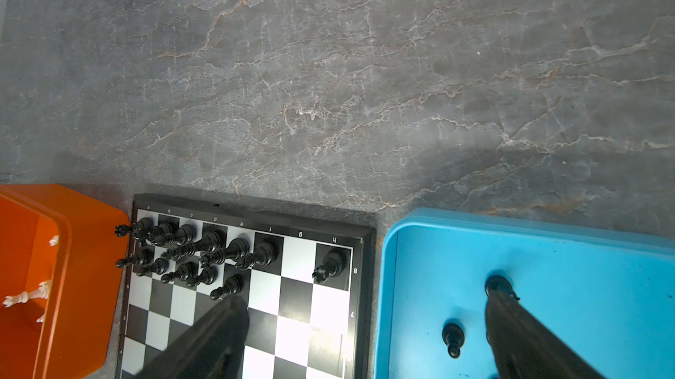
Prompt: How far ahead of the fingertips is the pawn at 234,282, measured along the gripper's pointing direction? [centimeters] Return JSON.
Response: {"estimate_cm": 10.3}

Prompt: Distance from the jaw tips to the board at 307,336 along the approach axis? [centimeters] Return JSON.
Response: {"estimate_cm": 6.9}

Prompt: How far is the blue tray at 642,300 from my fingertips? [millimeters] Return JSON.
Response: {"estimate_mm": 190}

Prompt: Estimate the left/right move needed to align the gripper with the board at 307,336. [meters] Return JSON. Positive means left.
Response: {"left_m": 0.045}

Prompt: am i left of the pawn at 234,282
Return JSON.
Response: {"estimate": false}

